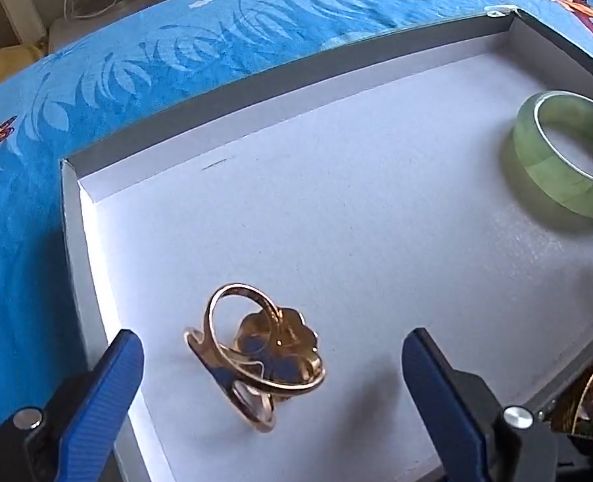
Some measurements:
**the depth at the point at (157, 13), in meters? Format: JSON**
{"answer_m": 0.314}

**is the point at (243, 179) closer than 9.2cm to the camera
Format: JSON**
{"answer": false}

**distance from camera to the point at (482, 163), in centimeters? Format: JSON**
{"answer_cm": 16.9}

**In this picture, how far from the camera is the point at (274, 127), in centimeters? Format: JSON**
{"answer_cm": 19.0}

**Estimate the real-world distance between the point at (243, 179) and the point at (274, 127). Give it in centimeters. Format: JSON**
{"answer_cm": 3.5}

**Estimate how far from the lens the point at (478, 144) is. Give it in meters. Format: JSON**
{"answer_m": 0.175}

